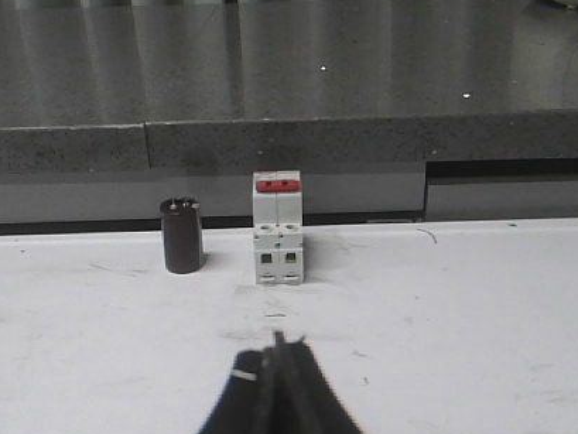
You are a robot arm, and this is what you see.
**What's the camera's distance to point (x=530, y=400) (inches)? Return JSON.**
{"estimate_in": 15.4}

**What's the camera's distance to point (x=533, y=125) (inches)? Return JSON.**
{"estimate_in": 21.7}

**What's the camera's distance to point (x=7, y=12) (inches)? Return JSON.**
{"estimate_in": 44.3}

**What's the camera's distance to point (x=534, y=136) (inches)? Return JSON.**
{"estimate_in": 21.8}

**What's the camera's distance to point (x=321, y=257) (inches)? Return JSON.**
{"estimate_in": 21.4}

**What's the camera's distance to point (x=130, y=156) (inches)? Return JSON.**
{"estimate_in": 22.1}

